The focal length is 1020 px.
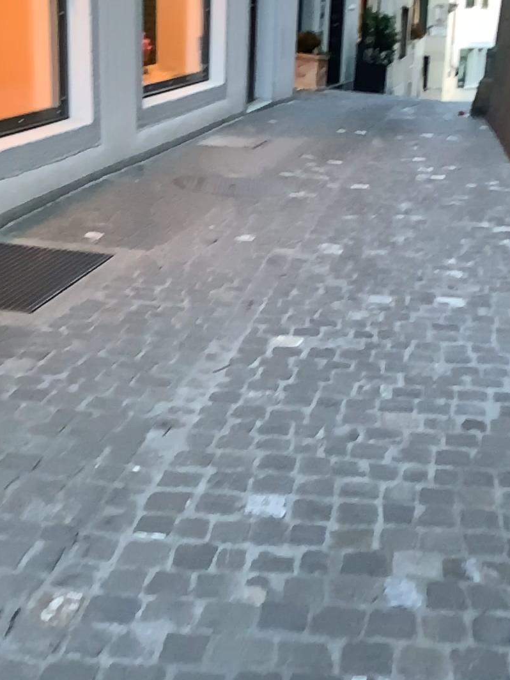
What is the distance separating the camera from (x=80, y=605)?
208cm

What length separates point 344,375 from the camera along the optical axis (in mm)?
3200

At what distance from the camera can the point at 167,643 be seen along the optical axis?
6.44 feet

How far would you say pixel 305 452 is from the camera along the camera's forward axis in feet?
8.91

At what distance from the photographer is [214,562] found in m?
2.23

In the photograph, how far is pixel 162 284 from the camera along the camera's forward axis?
411 cm

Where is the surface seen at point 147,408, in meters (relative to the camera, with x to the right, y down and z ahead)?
(-0.31, 0.20, 2.98)

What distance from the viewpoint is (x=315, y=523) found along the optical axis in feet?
7.76

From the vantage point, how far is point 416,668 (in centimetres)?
186

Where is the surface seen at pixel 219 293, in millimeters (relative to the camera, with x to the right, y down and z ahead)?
(-137, -180, 3994)

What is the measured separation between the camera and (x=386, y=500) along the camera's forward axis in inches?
97.0

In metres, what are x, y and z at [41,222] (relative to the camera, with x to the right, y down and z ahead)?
(-1.03, -0.57, 5.02)
